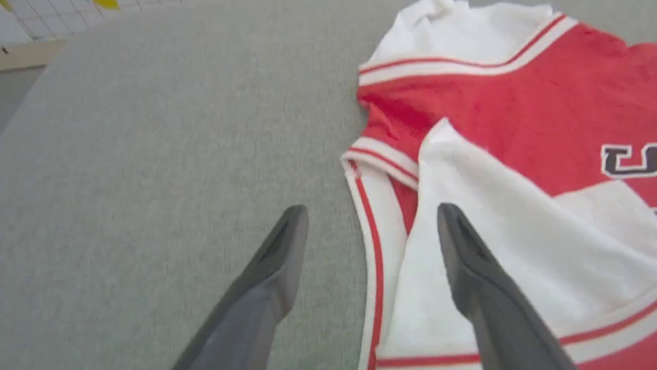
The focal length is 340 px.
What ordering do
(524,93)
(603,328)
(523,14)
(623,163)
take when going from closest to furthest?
(603,328), (623,163), (524,93), (523,14)

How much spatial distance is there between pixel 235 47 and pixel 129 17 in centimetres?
16.4

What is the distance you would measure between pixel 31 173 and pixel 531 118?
333 millimetres

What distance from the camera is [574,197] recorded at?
0.166 meters

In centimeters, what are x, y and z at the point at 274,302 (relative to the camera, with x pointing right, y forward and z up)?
(-1.3, 8.0, -2.7)

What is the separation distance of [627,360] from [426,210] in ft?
0.350

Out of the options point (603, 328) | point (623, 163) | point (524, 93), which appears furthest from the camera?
point (524, 93)

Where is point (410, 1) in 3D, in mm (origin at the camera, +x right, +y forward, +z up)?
(75, 308, 170)

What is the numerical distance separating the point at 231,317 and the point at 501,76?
0.734 feet

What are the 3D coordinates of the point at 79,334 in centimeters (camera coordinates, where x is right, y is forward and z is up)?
(-12.1, 17.0, -7.3)

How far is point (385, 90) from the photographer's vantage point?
0.218 metres

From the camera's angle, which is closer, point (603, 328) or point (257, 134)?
point (603, 328)

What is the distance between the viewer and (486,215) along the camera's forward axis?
0.537 ft

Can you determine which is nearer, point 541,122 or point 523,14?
point 541,122

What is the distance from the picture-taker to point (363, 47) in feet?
0.882

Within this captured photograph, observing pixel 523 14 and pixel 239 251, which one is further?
pixel 523 14

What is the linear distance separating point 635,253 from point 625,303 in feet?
0.076

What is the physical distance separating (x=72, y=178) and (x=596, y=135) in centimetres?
33.1

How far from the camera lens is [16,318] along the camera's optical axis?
0.590 ft

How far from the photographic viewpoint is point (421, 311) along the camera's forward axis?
145mm

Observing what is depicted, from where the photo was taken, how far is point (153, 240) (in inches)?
7.64

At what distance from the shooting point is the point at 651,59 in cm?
21.7

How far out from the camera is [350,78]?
248 mm
